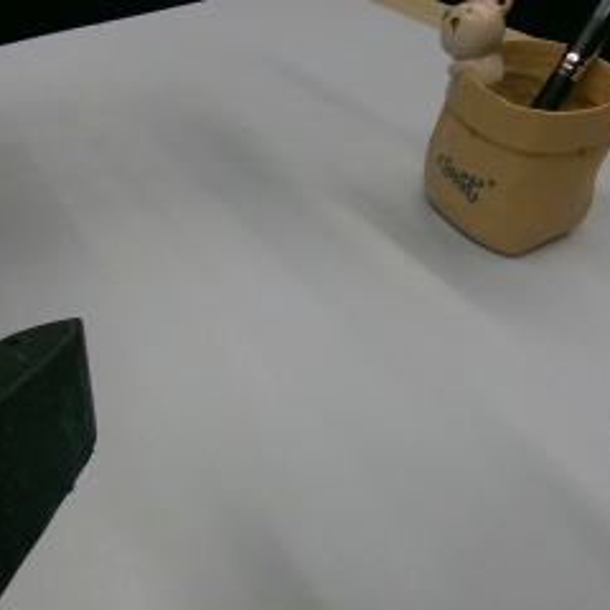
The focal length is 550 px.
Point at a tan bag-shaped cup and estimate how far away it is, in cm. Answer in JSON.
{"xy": [512, 158], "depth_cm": 23.7}
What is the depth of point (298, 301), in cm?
25.4
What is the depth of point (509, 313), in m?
0.245
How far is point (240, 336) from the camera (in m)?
0.240
